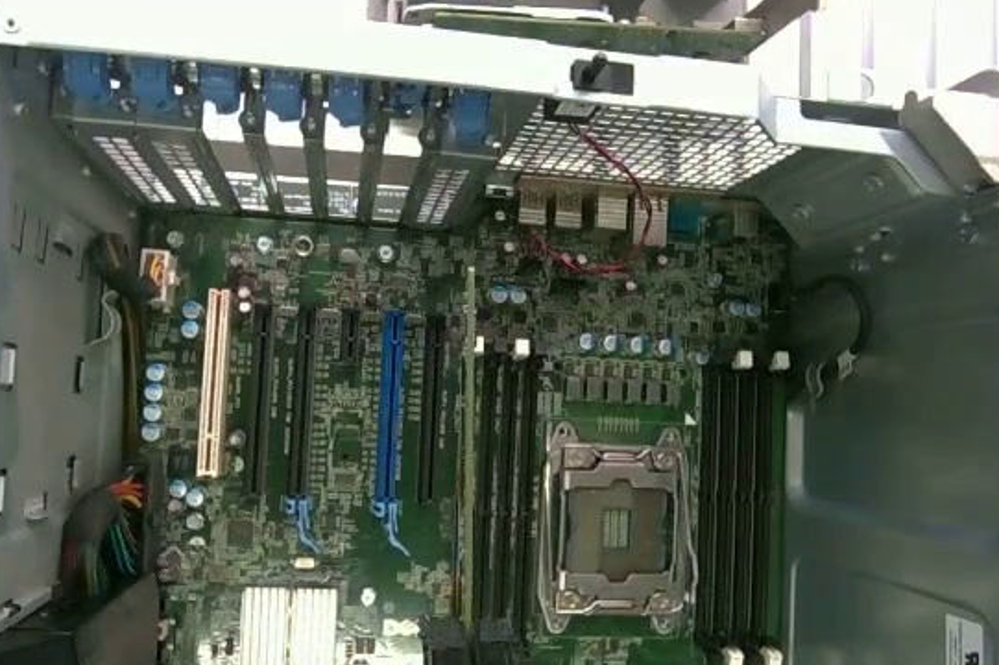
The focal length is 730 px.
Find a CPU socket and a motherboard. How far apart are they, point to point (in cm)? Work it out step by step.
CPU socket: at (613, 523), depth ≈ 36.0 cm
Motherboard: at (414, 351), depth ≈ 35.5 cm
Gap across the image ≈ 13.0 cm
Depth gap = 36.0 - 35.5 = 0.5 cm
Distance = √(gap across the image² + depth gap²) = √(13.0² + 0.5²) = 13.0 cm
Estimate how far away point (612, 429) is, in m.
0.36
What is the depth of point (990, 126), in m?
0.23
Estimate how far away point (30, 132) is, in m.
0.22
